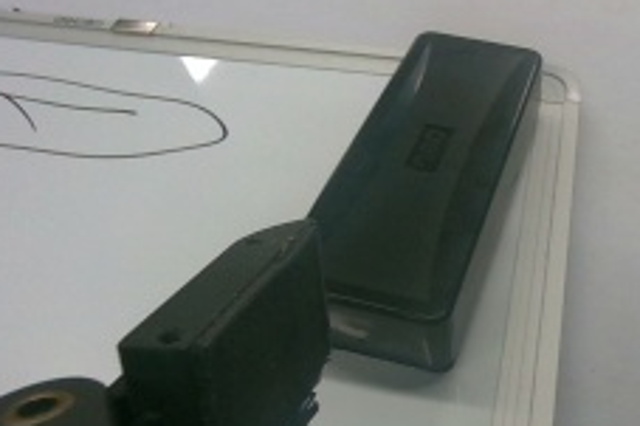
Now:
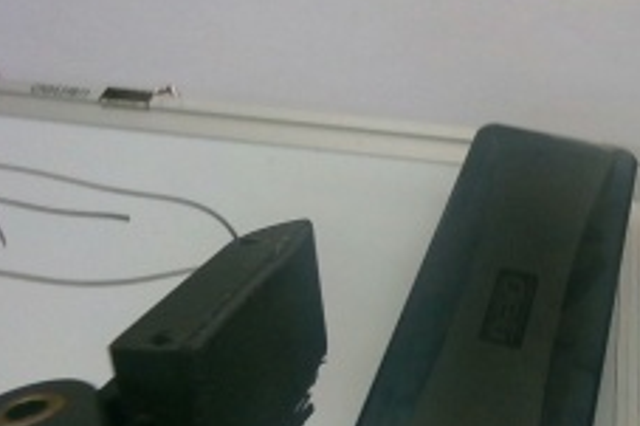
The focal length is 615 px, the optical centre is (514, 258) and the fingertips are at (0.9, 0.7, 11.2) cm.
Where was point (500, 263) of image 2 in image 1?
[426, 120]
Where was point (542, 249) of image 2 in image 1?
[460, 112]
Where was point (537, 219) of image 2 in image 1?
[458, 94]
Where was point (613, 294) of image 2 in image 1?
[511, 143]
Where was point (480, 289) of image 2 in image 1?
[409, 135]
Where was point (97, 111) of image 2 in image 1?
[110, 36]
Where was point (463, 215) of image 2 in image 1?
[401, 90]
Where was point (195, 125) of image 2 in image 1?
[191, 47]
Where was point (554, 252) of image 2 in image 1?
[468, 114]
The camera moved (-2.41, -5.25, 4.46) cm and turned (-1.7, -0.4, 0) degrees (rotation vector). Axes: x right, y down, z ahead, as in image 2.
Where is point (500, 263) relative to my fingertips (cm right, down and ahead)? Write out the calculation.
Same point in image 1: (426, 120)
Lens distortion: small
With the camera's turn undone = (426, 120) rotated by (1.7, 0.4, 0) degrees = (430, 101)
Shift in y = 101 - 263 = -162 px
Pixels from centre = 101 - 258 = -157 px
Depth = (focal length * move down - pixels from centre * move ahead) / shift = (615 * (-5.25) - (-157) * 4.46) / (-162) = (-3228.75 - (-700.22)) / (-162) = -2528.53 / (-162) = 15.6 cm
Right of the camera = (x - centre x) * depth / focal length = (500 - 514) * 15.6 / 615 = -0.4 cm
Down from the camera = (y - centre y) * depth / focal length = (263 - 258) * 15.6 / 615 = 0.1 cm
Offset = (right, down, depth) - fingertips = (-0.4, 0.1, 15.6) - (0.9, 0.7, 11.2) = (-1.3, -0.6, 4.4) cm
Between the fingers? no
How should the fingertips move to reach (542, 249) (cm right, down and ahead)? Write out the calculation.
Same point in image 1: (460, 112)
Lens distortion: small
With the camera's turn undone = (460, 112) rotated by (1.7, 0.4, 0) degrees = (464, 93)
Shift in y = 93 - 249 = -156 px
Pixels from centre = 93 - 258 = -165 px
Depth = (focal length * move down - pixels from centre * move ahead) / shift = (615 * (-5.25) - (-165) * 4.46) / (-156) = (-3228.75 - (-735.9)) / (-156) = -2492.85 / (-156) = 16.0 cm
Right of the camera = (x - centre x) * depth / focal length = (542 - 514) * 16.0 / 615 = 0.7 cm
Down from the camera = (y - centre y) * depth / focal length = (249 - 258) * 16.0 / 615 = -0.2 cm
Offset = (right, down, depth) - fingertips = (0.7, -0.2, 16.0) - (0.9, 0.7, 11.2) = (-0.2, -0.9, 4.8) cm
Between the fingers? no
